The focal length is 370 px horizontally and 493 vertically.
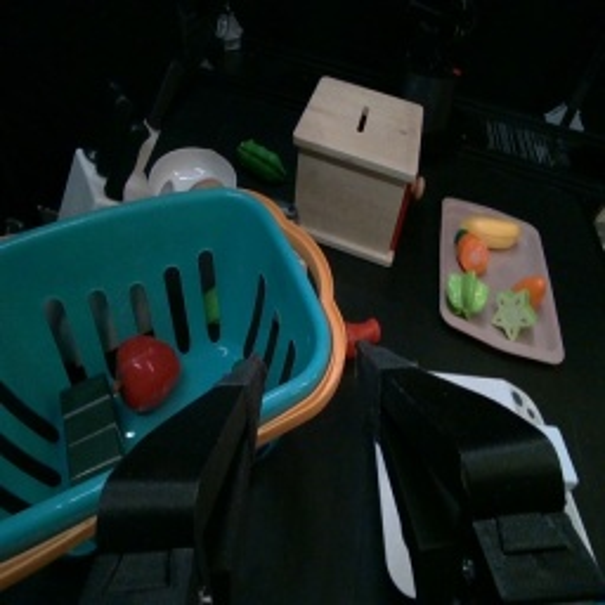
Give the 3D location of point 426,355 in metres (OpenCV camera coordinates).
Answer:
(0.131, 0.040, 0.394)

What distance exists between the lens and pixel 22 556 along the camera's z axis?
0.161 metres

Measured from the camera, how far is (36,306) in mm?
268

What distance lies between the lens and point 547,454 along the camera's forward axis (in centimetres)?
7.3

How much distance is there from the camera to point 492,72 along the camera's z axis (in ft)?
2.293

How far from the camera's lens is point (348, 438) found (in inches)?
13.18

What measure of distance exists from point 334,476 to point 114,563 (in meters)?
0.265

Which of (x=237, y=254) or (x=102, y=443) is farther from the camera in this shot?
(x=237, y=254)

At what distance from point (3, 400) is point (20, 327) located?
39mm

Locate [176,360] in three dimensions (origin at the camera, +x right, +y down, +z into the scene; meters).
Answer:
(-0.110, 0.036, 0.318)

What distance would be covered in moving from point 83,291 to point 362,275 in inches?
11.46

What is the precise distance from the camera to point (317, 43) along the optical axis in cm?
76.6

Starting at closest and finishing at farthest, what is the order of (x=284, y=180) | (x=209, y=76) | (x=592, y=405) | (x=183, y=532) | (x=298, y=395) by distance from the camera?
(x=183, y=532) < (x=298, y=395) < (x=592, y=405) < (x=284, y=180) < (x=209, y=76)

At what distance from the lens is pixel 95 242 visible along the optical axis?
27.7cm

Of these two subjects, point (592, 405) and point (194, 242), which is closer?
point (194, 242)

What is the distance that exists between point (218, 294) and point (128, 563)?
0.283 meters

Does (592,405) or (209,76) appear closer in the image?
(592,405)

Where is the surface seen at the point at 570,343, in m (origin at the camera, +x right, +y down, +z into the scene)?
(0.310, 0.034, 0.425)

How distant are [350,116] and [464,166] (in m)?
0.256

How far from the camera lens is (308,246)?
0.954 ft

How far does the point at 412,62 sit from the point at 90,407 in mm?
562

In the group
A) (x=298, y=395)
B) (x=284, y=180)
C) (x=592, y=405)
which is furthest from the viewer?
(x=284, y=180)

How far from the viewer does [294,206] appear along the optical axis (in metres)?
0.461
